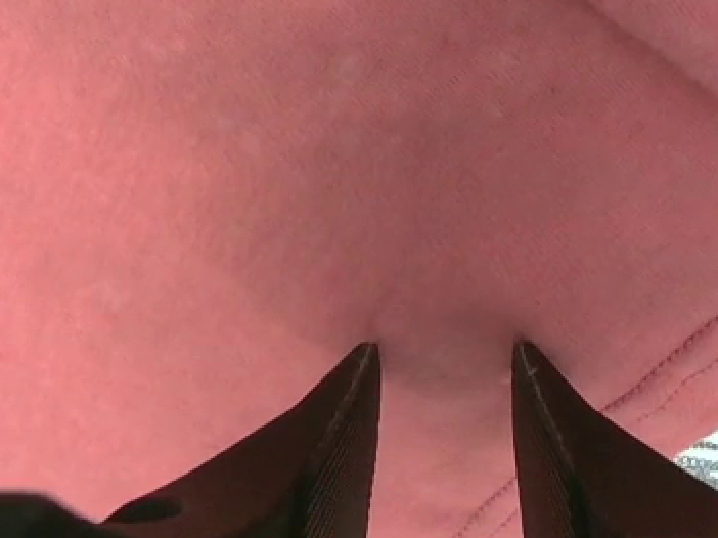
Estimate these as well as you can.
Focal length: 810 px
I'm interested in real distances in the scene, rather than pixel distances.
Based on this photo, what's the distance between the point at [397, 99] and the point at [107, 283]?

0.069 metres

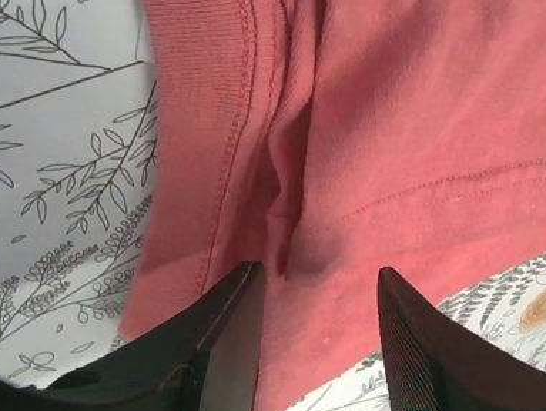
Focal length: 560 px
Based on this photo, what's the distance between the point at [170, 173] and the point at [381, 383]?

0.186 metres

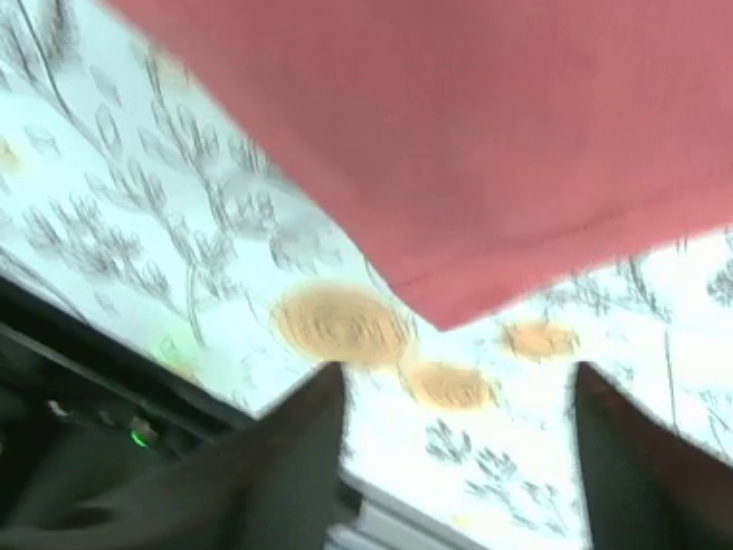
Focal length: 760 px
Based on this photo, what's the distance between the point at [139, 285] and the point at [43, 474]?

0.069 metres

